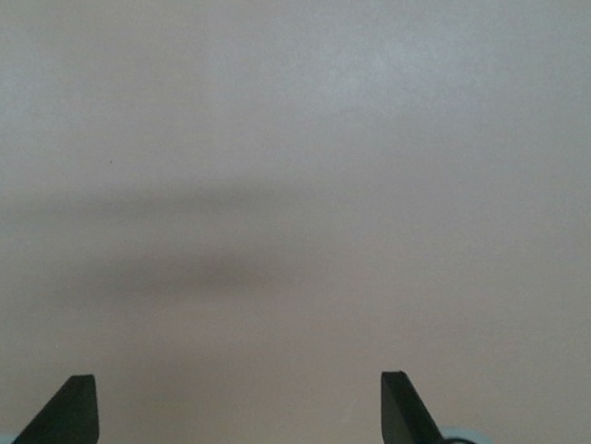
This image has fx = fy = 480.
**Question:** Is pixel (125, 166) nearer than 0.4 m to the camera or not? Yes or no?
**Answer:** no

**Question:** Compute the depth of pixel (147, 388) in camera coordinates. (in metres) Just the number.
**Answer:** 0.647

